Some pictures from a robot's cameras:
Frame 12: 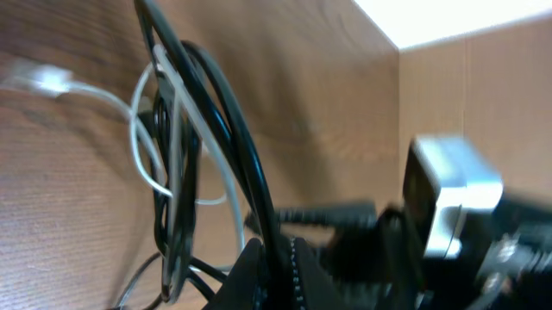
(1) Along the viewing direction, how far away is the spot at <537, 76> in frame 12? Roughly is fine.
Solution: 0.66 m
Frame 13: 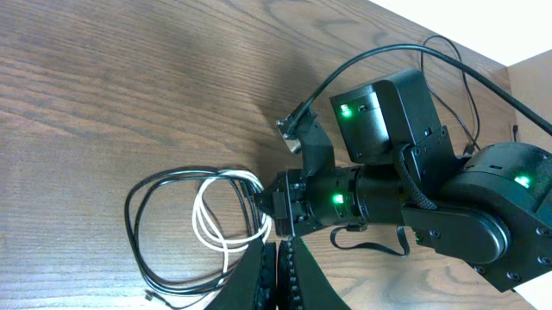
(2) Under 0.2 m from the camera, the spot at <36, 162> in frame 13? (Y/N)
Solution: N
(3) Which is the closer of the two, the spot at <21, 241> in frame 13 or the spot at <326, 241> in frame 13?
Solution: the spot at <21, 241> in frame 13
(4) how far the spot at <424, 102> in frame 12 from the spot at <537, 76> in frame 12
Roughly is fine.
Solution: 0.24 m
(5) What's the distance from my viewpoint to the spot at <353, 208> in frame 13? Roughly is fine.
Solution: 0.24 m
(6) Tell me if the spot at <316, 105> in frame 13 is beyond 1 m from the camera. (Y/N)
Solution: N
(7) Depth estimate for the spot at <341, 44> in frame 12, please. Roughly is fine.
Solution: 0.57 m
